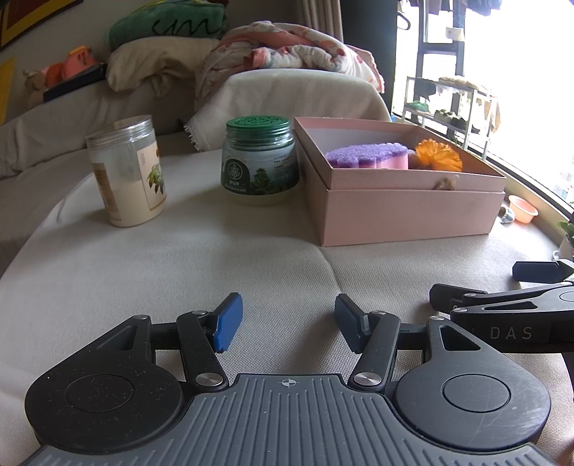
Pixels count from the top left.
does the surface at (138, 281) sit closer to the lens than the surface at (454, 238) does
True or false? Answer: True.
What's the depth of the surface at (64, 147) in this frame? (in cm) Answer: 80.1 cm.
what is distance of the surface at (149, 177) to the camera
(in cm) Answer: 23.7 cm.
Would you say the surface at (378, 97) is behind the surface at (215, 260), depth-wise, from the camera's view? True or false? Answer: True.
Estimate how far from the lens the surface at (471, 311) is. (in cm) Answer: 10.6 cm.
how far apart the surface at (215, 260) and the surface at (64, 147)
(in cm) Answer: 114.5 cm.
